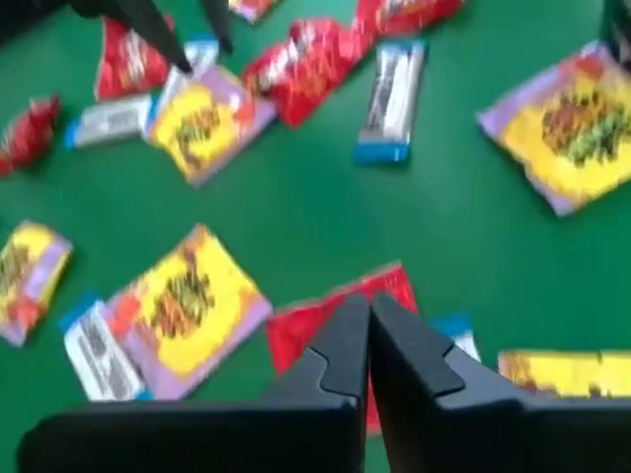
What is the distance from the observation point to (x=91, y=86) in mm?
396

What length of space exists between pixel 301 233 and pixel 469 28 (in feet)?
0.564

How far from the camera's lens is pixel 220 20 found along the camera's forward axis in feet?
0.588

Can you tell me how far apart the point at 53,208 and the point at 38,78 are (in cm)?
17.7

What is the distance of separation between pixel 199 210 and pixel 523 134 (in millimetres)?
204

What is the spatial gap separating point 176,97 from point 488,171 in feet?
0.766

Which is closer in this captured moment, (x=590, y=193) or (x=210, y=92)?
(x=590, y=193)

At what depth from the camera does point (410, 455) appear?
6.8 centimetres

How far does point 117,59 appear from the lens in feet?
1.255

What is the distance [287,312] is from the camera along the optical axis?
0.239 metres

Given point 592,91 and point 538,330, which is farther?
point 592,91

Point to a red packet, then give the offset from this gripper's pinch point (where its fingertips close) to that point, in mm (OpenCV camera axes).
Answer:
[299, 330], offset (-23, 31, 122)

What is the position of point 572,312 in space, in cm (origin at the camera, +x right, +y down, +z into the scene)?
(11.7, 3.4, 18.9)

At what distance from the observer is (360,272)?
0.762 feet

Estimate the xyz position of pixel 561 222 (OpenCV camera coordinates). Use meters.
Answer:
(0.121, -0.007, 0.206)

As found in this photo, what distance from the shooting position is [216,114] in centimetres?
30.9

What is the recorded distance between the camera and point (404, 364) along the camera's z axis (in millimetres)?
70

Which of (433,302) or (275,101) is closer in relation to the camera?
(433,302)
